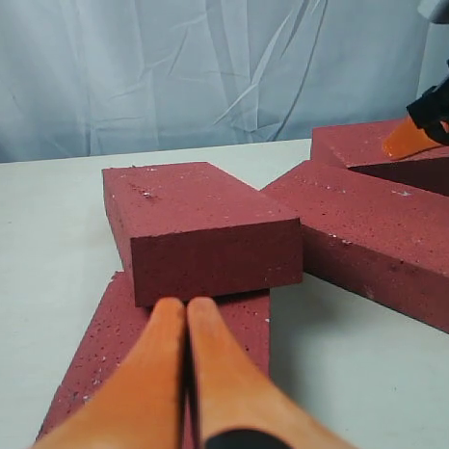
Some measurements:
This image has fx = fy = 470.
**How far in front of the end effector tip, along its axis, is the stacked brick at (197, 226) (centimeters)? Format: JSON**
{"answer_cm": 16.0}

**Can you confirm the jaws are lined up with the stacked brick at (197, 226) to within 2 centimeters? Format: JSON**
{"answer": false}

